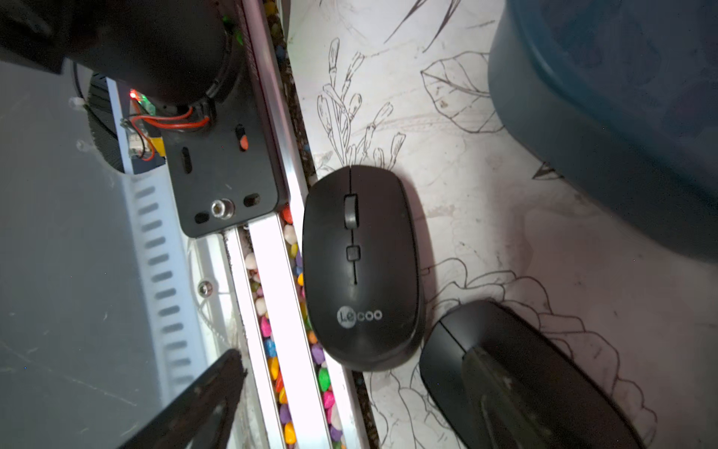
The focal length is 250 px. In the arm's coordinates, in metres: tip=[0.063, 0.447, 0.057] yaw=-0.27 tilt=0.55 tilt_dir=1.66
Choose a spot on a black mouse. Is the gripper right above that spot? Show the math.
Black mouse: pixel (362, 279)
Spot straight below the gripper: (361, 347)
Offset right in the image ≈ 0.001 m
Offset up in the image ≈ 0.027 m
Image right, in the arm's axes = (cos(yaw), sin(yaw)) = (cos(-0.27), sin(-0.27)) = (0.964, -0.267)
Image up, in the arm's axes = (-sin(yaw), cos(yaw)) = (0.267, 0.964)
Move = offset right * image right + offset up * image up = 0.001 * (0.964, -0.267) + 0.027 * (0.267, 0.964) = (0.008, 0.026) m
Target = tip + move = (0.063, 0.447) + (0.008, 0.026) = (0.071, 0.473) m
Length of the move = sqrt(0.008^2 + 0.026^2) = 0.027 m
Lined up (within 0.02 m)? 0.027 >= 0.02, so no
